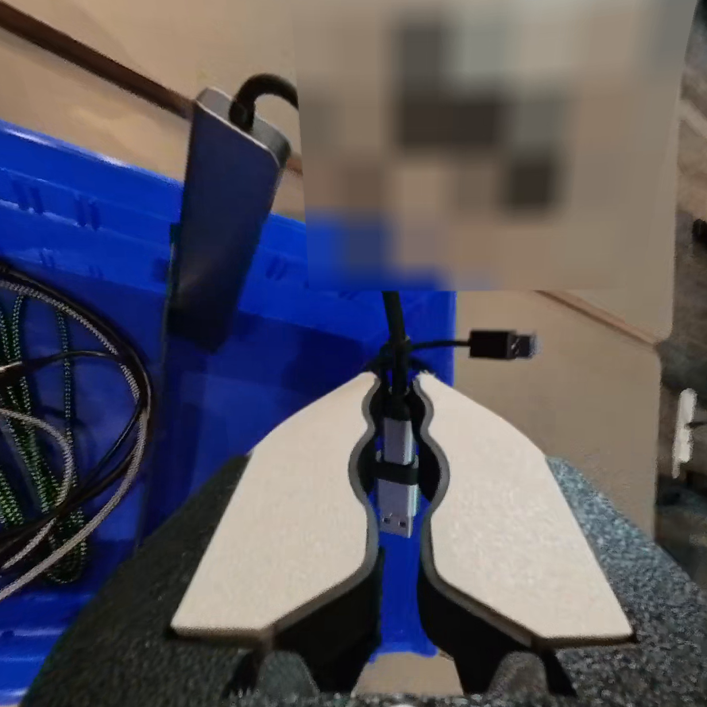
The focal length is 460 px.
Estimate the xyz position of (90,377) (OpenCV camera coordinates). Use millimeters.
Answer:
(-149, 19, 286)

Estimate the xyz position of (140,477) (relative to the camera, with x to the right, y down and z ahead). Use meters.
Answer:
(-0.123, 0.078, 0.279)

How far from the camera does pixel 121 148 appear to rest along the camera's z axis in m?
0.330

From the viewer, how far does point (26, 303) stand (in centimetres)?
28.5

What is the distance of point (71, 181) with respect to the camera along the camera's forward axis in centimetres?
23.3

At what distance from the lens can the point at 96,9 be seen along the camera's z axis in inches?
13.34

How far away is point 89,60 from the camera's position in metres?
0.335

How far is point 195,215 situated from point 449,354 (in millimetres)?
145

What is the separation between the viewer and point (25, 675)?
0.168m

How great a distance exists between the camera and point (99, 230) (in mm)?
261

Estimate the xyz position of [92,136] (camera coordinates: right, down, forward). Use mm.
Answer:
(-156, -126, 325)

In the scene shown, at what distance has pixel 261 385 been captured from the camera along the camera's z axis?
12.61 inches

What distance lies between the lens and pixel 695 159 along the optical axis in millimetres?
1975
